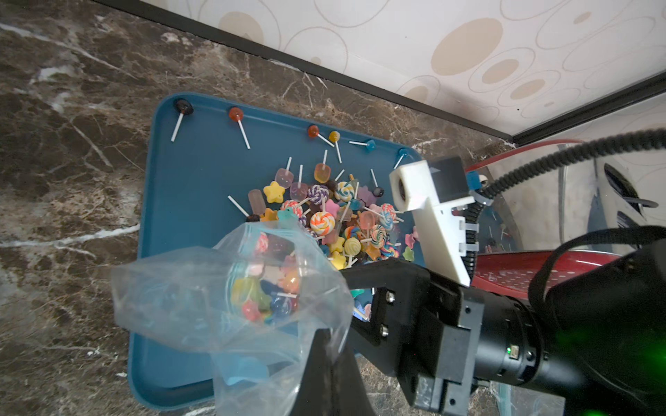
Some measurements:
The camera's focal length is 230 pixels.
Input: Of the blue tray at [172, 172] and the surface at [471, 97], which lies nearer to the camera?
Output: That's the blue tray at [172, 172].
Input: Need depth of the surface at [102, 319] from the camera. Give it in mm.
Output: That's 185 millimetres.
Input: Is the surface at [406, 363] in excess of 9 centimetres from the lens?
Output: yes
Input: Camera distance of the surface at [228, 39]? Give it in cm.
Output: It's roughly 29.7 centimetres from the lens.
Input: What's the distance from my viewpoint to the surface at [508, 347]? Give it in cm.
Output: I'd estimate 14.7 centimetres.
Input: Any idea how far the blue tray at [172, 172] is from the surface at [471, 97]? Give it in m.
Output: About 0.568 metres apart.
